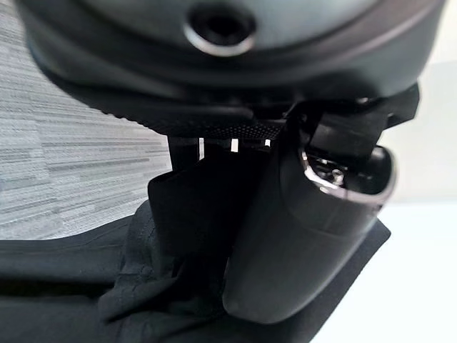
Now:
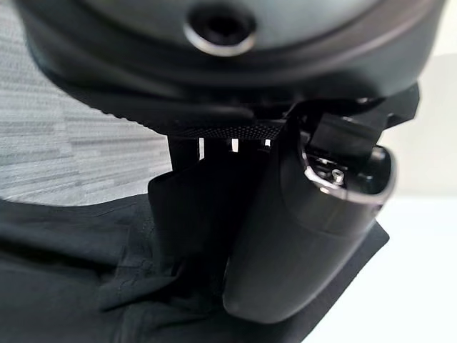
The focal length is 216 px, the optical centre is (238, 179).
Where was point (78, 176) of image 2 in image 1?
[56, 203]
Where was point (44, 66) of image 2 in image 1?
on the gripper
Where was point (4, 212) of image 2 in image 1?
out of view
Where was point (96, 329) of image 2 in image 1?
out of view
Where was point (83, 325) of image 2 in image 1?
out of view
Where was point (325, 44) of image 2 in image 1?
on the gripper
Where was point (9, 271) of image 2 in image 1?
out of view
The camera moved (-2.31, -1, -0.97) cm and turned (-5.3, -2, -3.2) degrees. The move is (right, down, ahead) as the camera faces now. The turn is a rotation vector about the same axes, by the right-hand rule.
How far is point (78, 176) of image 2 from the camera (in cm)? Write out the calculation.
Match in image 1: (56, 203)
Lens distortion: small
Without the rotation = (56, 203) rotated by (5.3, 2, 3.2) degrees = (69, 173)
Parallax in x = 69 - 78 = -9 px, too small to triangulate
Depth by eye: about 65.5 cm
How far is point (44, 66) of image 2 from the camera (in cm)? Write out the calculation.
Match in image 1: it moves with the camera, so can't triangulate
Depth by eye: about 5.0 cm
